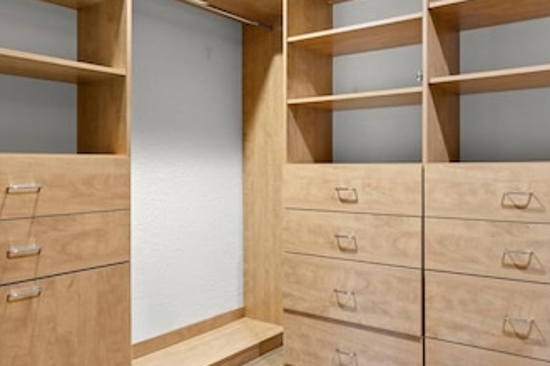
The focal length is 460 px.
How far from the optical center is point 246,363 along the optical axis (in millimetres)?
2776

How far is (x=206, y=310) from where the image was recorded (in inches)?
121

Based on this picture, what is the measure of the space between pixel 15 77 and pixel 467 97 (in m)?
2.05

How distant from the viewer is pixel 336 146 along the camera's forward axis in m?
2.74

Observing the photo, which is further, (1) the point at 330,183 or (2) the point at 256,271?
(2) the point at 256,271

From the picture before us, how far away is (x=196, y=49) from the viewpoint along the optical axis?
2.95m

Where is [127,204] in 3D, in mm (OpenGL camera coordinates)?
(-610, -89, -2215)

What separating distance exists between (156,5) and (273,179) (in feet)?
3.95

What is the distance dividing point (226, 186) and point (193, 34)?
3.16ft

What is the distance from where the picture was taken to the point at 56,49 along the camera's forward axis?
2400 millimetres

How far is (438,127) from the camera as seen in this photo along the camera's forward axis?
2000 millimetres

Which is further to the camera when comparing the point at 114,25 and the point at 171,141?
the point at 171,141

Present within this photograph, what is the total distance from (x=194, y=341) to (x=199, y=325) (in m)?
0.11

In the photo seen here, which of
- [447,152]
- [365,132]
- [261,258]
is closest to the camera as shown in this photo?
[447,152]

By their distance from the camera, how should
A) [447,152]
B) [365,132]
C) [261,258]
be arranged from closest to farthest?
[447,152], [365,132], [261,258]

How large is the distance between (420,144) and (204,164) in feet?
4.47

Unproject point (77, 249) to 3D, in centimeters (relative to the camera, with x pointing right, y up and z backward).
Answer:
(-75, -26, -207)

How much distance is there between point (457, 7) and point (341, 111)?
3.16 feet

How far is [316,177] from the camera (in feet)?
7.68

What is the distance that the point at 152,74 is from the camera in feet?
9.07

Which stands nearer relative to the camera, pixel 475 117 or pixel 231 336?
pixel 475 117

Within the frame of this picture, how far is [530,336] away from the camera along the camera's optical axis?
5.38 ft

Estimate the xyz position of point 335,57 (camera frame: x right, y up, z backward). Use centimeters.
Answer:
(37, 75, -274)
